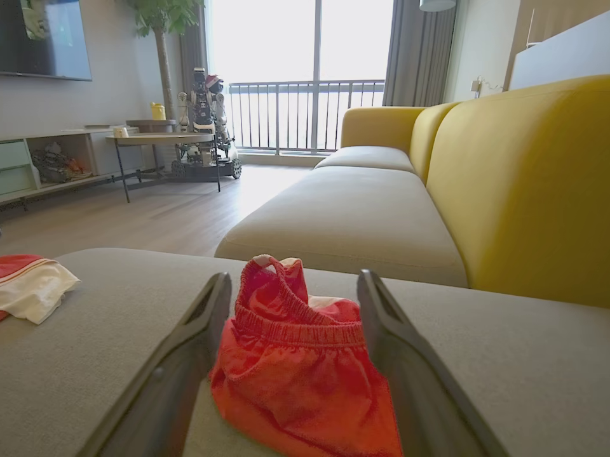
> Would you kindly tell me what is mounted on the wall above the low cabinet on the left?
A dark flat screen.
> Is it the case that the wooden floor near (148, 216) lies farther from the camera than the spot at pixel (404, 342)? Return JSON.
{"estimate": true}
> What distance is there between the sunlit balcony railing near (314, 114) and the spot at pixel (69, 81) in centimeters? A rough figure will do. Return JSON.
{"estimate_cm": 258}
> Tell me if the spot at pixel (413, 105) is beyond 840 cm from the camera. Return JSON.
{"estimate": false}
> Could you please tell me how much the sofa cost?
I can't tell what the sofa cost from a photo.
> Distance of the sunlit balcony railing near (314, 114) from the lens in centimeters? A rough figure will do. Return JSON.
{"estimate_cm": 408}
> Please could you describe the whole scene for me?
This is a bright living room seen from a gripper's camera, with a long sofa that has a yellow back and greyish seats. A piece of red fabric with a gathered elastic band lies between the gripper's fingers, and another red and white cloth is off to the left. In the background there are a table, a low cabinet, a wall-mounted screen, a tall plant and a large window with a railing outside.
